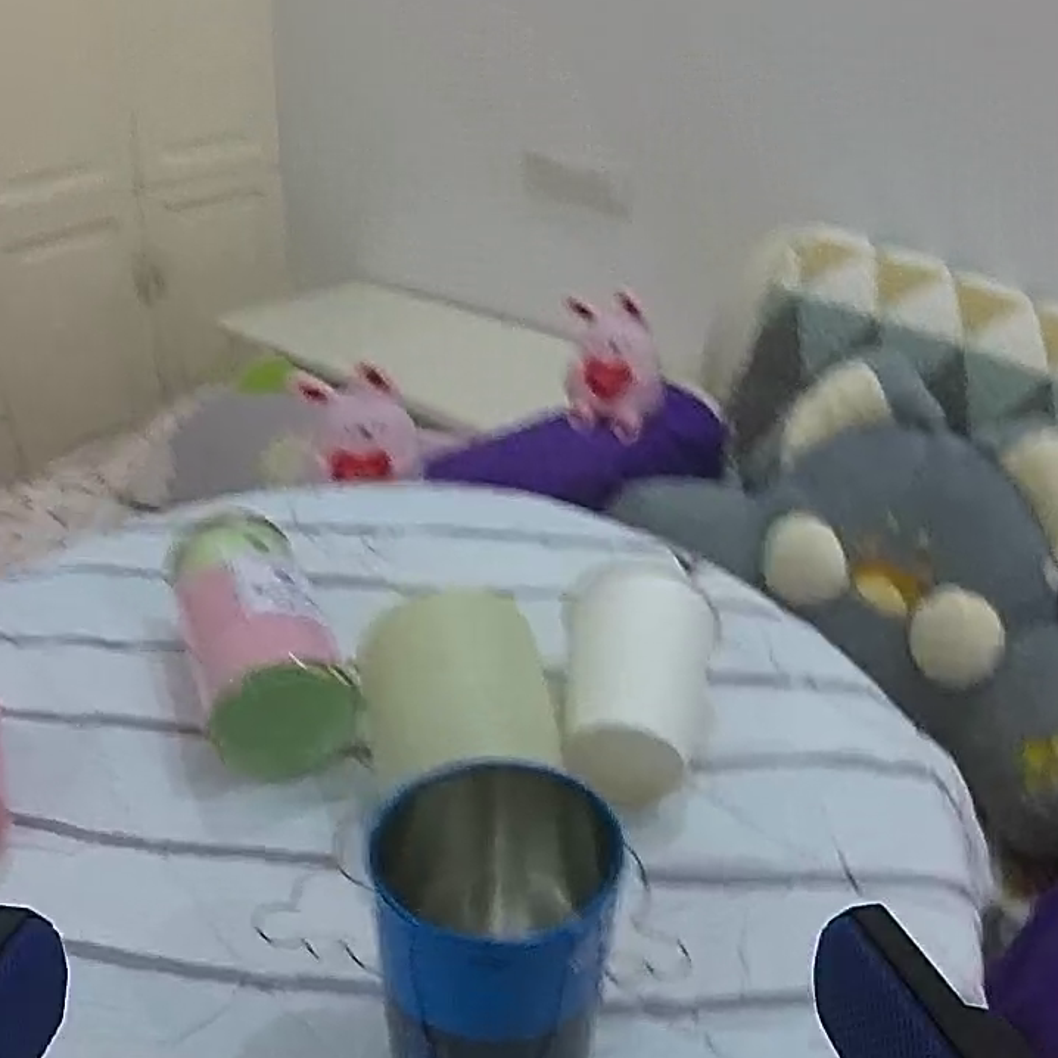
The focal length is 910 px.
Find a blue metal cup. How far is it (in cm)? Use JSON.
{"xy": [495, 952], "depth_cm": 20.0}
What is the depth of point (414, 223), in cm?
173.7
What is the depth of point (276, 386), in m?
1.445
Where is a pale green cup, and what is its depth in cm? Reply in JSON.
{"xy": [463, 687], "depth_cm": 33.9}
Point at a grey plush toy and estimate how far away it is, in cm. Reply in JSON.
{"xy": [942, 584], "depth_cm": 77.0}
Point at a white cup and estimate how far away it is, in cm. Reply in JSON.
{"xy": [640, 672], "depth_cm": 35.8}
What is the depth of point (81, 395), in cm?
195.9
